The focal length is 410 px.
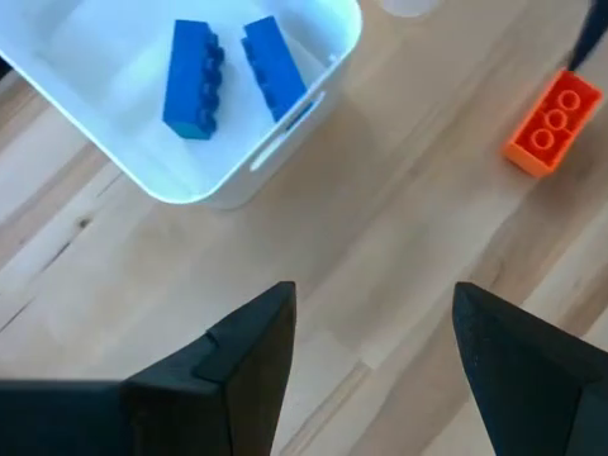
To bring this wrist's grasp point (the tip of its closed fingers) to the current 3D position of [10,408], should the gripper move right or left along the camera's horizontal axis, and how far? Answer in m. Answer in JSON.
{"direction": "left", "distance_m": 0.046}

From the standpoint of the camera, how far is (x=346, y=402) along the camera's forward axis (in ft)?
0.846

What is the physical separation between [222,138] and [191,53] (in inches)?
2.11

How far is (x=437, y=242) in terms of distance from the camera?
0.264 meters

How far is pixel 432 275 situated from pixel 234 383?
0.219 m

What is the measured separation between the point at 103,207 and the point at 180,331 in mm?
97

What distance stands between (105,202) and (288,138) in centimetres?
13.6

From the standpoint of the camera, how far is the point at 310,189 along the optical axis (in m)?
0.274

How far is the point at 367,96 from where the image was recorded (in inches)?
10.97

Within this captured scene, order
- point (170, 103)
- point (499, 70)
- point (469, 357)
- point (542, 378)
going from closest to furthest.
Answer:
point (542, 378), point (469, 357), point (170, 103), point (499, 70)

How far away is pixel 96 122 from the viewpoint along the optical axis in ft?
0.917

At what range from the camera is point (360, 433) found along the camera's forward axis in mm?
255

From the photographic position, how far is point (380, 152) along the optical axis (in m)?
0.274

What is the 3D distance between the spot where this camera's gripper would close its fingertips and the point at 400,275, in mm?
162

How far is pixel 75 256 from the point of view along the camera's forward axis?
11.05 inches

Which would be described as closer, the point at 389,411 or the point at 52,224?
the point at 389,411

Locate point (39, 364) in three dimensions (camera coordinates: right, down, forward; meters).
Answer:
(-0.166, 0.086, 0.274)

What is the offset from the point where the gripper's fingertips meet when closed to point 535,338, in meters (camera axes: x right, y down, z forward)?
(0.021, 0.000, -0.038)

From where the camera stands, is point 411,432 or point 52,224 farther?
point 52,224

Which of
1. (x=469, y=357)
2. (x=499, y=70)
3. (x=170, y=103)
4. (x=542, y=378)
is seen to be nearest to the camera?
(x=542, y=378)

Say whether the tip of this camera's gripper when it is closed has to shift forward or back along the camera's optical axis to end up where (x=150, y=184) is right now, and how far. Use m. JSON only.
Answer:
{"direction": "forward", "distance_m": 0.108}

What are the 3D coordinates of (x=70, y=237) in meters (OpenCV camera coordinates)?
(-0.152, 0.006, 0.282)

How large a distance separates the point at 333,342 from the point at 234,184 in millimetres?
120

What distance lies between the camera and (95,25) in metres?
0.294

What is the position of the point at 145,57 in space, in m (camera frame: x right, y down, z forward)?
(-0.107, -0.116, 0.290)

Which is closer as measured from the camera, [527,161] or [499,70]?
[527,161]

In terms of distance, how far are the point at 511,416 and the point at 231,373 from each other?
0.053 meters
